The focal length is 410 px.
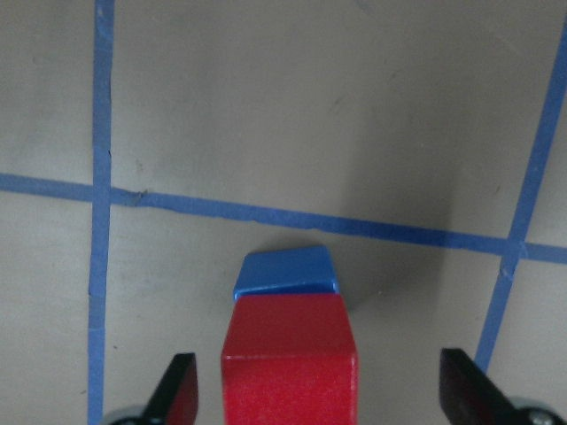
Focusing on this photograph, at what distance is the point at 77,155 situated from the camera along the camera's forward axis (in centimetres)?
22.7

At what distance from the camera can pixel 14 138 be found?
0.737 ft

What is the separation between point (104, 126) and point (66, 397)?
7.02 inches

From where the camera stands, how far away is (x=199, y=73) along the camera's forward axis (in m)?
0.216

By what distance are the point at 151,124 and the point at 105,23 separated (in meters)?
0.055

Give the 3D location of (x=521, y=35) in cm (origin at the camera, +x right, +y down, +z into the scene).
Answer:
(12.0, -9.0, 21.0)

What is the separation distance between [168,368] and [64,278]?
14.6 cm

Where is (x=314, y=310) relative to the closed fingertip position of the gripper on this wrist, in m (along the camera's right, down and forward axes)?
(0.000, -0.017, 0.017)

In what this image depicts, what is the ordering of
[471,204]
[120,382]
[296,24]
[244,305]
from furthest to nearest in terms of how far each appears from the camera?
[120,382], [471,204], [296,24], [244,305]

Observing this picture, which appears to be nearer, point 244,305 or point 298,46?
point 244,305

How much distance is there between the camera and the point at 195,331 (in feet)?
0.826

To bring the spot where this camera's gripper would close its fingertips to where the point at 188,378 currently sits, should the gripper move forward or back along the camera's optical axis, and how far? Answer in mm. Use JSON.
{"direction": "back", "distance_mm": 26}

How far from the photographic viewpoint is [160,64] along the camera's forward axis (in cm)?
21.5

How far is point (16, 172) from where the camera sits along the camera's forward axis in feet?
0.752

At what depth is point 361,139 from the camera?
0.223 meters

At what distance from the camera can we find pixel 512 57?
0.696 feet

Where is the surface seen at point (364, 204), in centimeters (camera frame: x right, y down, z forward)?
(4.3, -0.3, 23.1)

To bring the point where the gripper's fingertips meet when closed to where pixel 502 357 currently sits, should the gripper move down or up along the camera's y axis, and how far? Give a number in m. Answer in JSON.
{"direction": "down", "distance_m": 0.032}

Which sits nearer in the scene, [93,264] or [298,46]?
[298,46]

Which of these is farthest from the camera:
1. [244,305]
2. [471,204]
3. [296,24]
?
[471,204]

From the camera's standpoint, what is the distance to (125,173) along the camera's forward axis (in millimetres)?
229

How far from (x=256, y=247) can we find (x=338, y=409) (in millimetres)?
109

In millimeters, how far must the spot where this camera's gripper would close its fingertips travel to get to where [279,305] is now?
33

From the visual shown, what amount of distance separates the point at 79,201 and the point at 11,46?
0.088 metres

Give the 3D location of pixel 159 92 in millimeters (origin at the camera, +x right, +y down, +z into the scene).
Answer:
(-69, -63, 218)

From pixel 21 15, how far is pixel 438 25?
0.704 ft

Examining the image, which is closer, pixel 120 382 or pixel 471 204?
pixel 471 204
